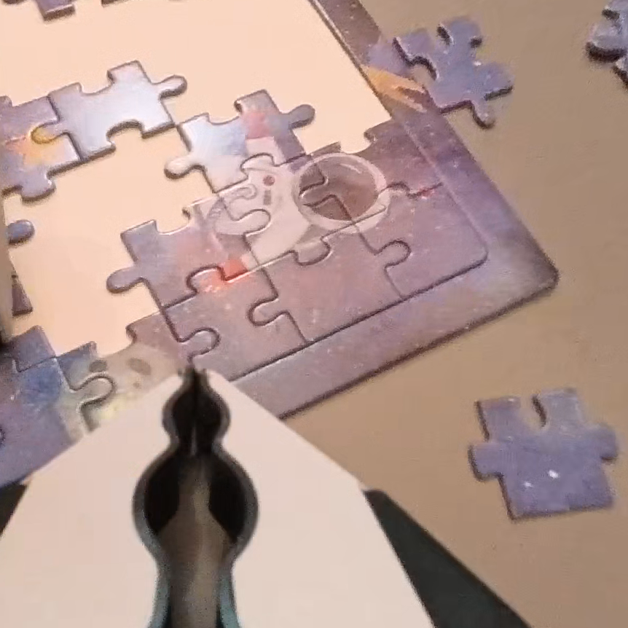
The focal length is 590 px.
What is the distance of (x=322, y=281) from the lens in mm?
176

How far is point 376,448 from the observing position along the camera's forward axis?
0.156 metres

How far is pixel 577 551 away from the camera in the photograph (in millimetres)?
155

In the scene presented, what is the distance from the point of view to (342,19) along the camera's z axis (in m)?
0.220

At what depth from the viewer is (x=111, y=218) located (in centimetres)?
17.2

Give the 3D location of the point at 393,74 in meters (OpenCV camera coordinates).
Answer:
(0.021, -0.072, 0.214)

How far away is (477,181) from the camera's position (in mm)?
201

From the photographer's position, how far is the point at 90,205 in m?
0.173

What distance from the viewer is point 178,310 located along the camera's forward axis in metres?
0.162

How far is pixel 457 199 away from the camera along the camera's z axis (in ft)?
0.646
